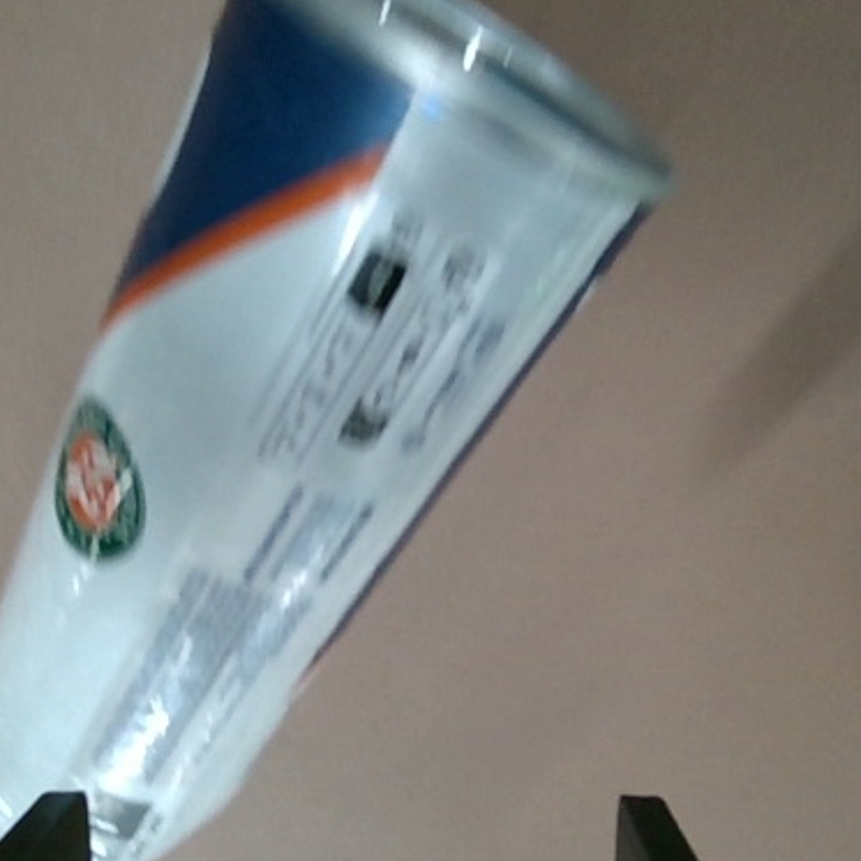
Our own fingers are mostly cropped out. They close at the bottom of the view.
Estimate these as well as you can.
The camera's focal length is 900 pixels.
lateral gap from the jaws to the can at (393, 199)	right 0.008 metres
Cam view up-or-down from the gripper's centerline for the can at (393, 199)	up
